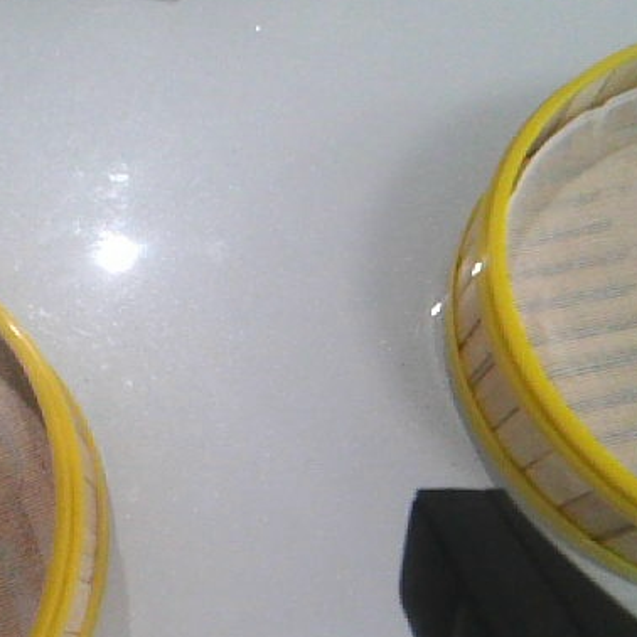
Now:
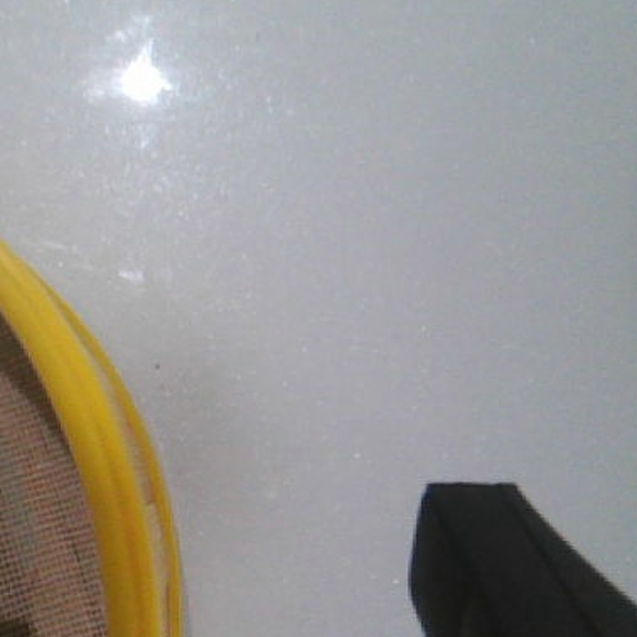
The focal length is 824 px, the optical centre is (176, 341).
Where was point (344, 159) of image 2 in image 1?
[190, 254]
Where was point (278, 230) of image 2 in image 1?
[156, 295]
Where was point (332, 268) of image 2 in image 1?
[188, 313]
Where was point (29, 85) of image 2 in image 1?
[10, 232]
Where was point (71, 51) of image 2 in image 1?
[33, 211]
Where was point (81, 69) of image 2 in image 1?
[39, 221]
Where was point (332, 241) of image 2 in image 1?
[187, 298]
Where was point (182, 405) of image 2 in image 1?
[108, 396]
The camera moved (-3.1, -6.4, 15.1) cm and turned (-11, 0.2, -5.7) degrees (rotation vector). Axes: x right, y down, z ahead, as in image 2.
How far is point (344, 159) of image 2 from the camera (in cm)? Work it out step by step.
In image 1: (190, 254)
Lens distortion: small
Corrected for the turn = (190, 254) rotated by (11, -0.2, 5.7) degrees = (205, 91)
Shift in x = 205 - 344 = -139 px
Pixels from centre = 205 - 176 = 29 px
Depth = (focal length · move right - pixels from centre · move ahead) / shift = (824 · (-3.1) - 29 · 15.1) / (-139) = (-2554.4 - 437.9) / (-139) = -2992.3 / (-139) = 21.5 cm
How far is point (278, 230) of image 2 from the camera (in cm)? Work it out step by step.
In image 1: (156, 295)
Lens distortion: small
Corrected for the turn = (156, 295) rotated by (11, -0.2, 5.7) degrees = (165, 131)
Shift in x = 165 - 278 = -113 px
Pixels from centre = 165 - 176 = -11 px
Depth = (focal length · move right - pixels from centre · move ahead) / shift = (824 · (-3.1) - (-11) · 15.1) / (-113) = (-2554.4 - (-166.1)) / (-113) = -2388.3 / (-113) = 21.1 cm
